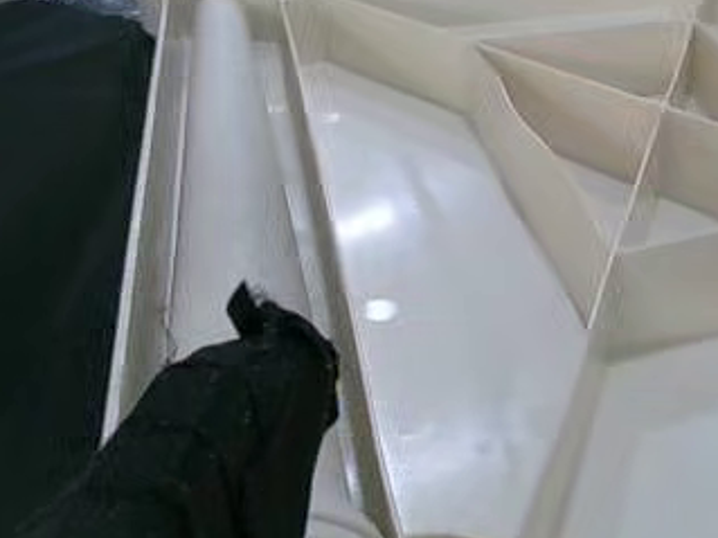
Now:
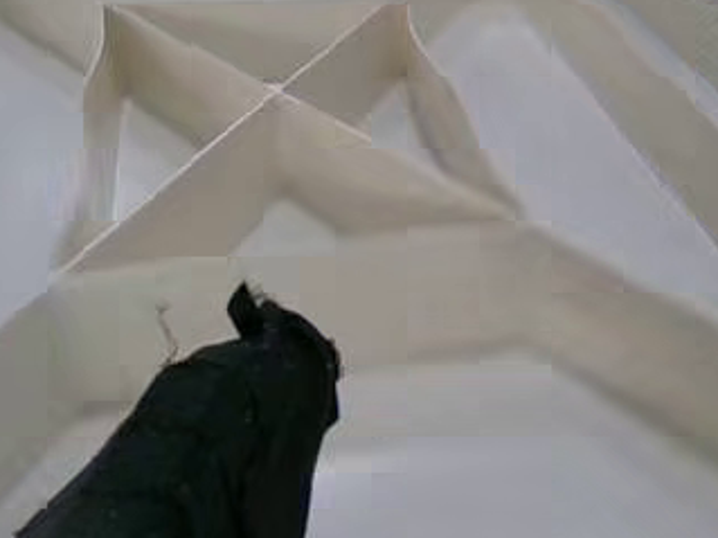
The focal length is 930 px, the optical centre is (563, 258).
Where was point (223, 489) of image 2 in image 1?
on the gripper
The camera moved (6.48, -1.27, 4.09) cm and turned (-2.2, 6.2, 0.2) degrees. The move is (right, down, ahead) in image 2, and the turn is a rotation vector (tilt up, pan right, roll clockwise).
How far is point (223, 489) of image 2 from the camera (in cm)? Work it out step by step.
Match in image 1: it moves with the camera, so can't triangulate
Depth by eye ≈ 7.1 cm
